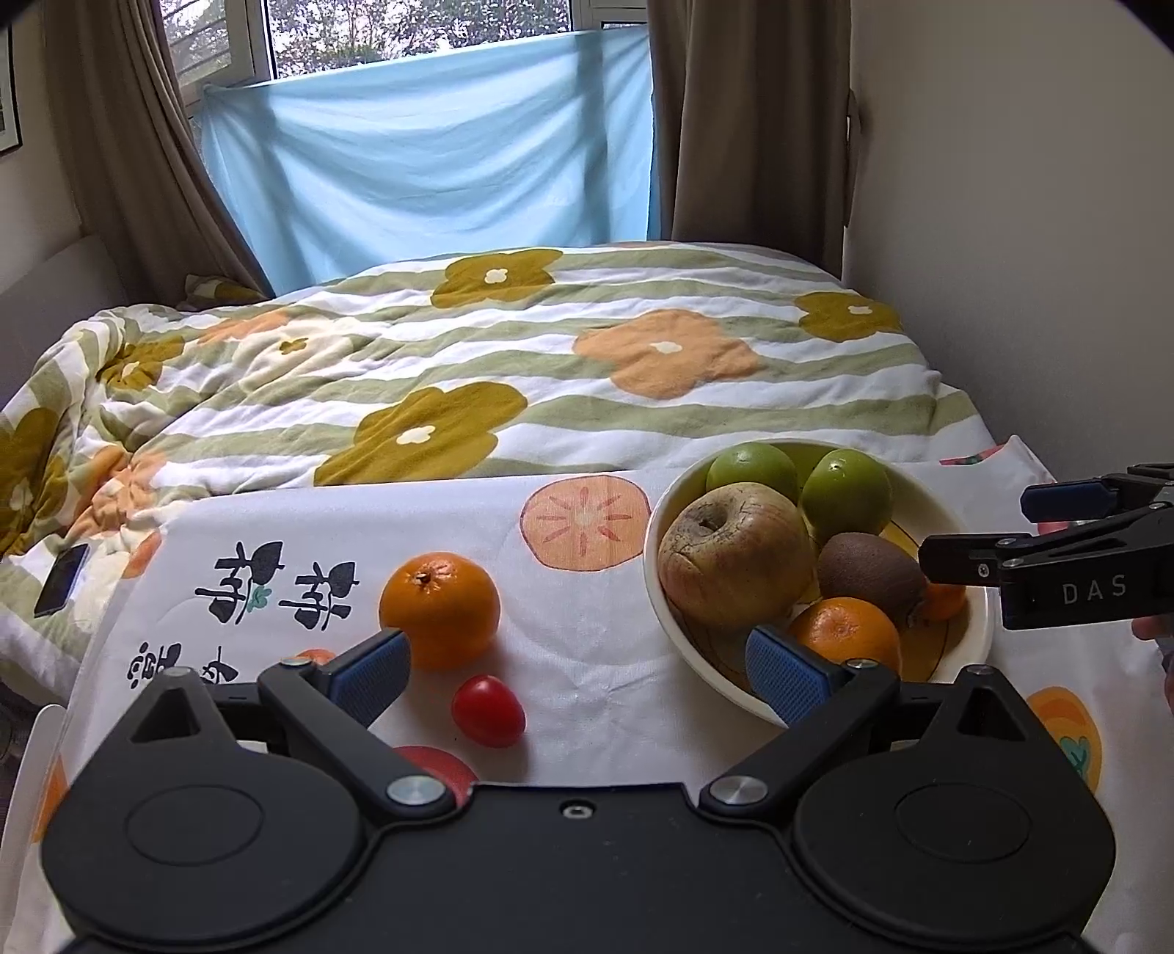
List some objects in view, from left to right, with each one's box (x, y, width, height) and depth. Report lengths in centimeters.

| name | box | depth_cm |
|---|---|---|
| floral striped blanket | [0, 243, 992, 454] | 82.7 |
| light blue cloth | [201, 26, 454, 268] | 125.0 |
| orange fruit | [379, 552, 121, 119] | 24.7 |
| red cherry tomato | [394, 746, 84, 60] | 23.1 |
| red cherry tomato | [451, 675, 75, 73] | 23.0 |
| orange fruit | [519, 475, 131, 97] | 33.9 |
| white bowl | [643, 440, 352, 286] | 22.7 |
| brown curtain | [648, 0, 202, 274] | 101.6 |
| green lime | [706, 442, 93, 61] | 29.4 |
| orange fruit | [790, 597, 111, 76] | 21.4 |
| green lime | [801, 448, 91, 94] | 27.9 |
| brown kiwi | [816, 532, 110, 97] | 24.4 |
| orange fruit | [915, 582, 51, 40] | 24.0 |

